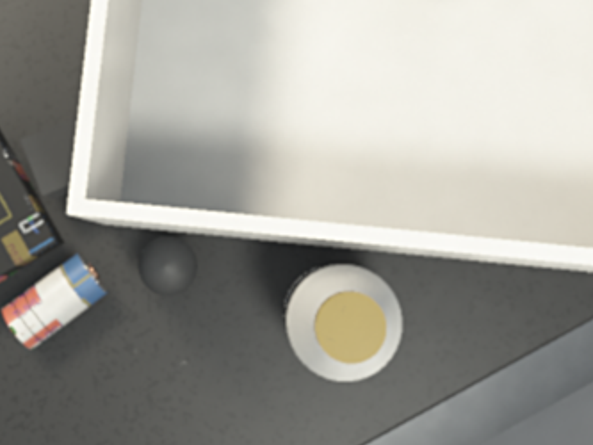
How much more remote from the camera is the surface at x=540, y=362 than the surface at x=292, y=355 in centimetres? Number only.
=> 94.0
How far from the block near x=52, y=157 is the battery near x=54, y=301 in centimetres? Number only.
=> 7.5
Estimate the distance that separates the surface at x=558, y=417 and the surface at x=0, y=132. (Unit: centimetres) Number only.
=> 103.4
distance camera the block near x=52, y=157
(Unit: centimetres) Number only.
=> 59.5
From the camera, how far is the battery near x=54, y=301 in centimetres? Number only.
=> 59.8
